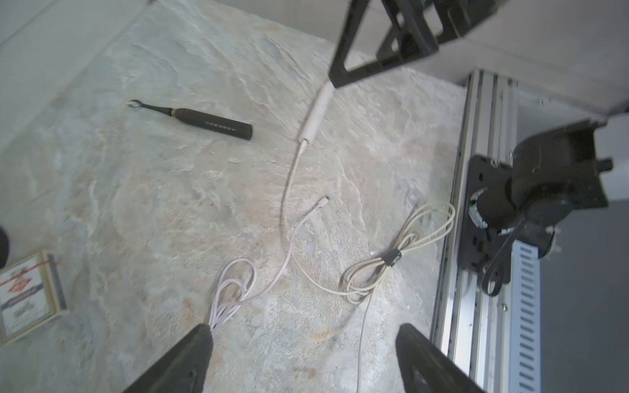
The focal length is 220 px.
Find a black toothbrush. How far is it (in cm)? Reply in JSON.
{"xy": [200, 119], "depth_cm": 36.4}
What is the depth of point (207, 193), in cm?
33.8
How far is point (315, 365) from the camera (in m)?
0.27
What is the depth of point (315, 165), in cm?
36.9
